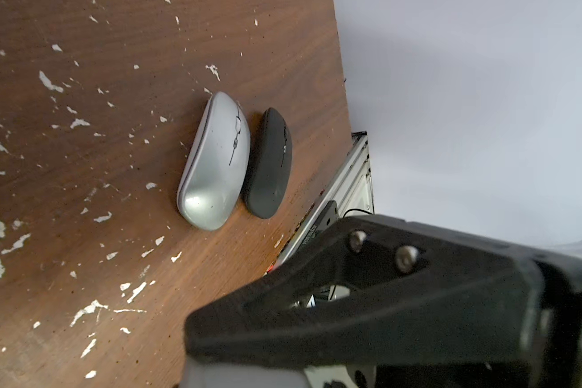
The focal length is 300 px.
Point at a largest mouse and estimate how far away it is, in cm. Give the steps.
Location: (217, 164)
Edge pixels: (197, 226), (236, 104)
Apparent span = √((236 - 197)² + (226 - 104)²) = 128 px
Actual span ≈ 10.3 cm
Depth = focal length × actual span / apparent span = 300 × 10.3 / 128 = 24.1 cm
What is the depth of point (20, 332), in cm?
15.3
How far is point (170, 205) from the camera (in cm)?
22.8
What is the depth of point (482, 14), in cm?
43.0
